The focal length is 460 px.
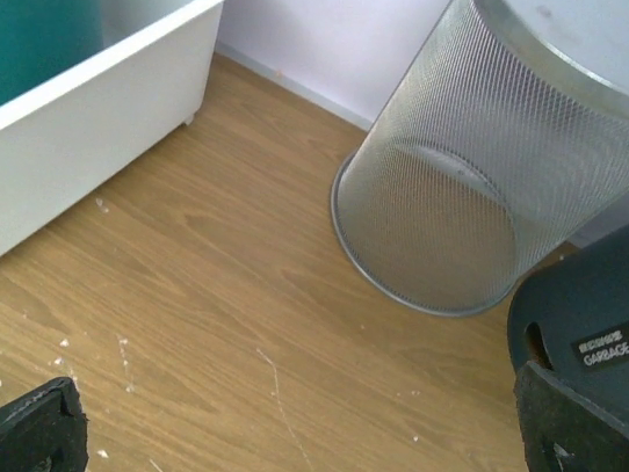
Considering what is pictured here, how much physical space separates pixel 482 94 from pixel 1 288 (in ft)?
1.31

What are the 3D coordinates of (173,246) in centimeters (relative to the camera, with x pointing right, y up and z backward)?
(-13.3, -1.0, -42.4)

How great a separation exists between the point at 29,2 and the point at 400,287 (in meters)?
0.37

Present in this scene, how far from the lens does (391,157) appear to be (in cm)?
39.5

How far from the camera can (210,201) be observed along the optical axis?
18.06 inches

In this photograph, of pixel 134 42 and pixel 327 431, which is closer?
pixel 134 42

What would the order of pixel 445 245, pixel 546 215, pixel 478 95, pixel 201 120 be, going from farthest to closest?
pixel 201 120 → pixel 445 245 → pixel 546 215 → pixel 478 95

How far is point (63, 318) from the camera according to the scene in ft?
1.20

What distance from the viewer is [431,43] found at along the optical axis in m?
0.34

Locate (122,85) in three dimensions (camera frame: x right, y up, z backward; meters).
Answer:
(-0.143, 0.112, -0.333)

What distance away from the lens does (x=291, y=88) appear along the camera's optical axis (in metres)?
0.57

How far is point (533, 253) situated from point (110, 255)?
0.37 meters

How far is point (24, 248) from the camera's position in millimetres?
386

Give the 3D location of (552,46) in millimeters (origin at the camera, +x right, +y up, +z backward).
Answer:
(130, 103, -252)

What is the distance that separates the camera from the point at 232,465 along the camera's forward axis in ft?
1.14

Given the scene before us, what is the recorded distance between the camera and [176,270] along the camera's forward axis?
41.3 cm

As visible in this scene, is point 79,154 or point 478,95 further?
point 79,154

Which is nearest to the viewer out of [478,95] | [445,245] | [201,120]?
[478,95]

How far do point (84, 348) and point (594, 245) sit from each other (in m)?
0.45

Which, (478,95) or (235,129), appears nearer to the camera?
(478,95)

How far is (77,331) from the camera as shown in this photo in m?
0.36

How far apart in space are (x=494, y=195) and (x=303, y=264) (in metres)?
0.19

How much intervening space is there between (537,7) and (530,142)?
0.257 feet
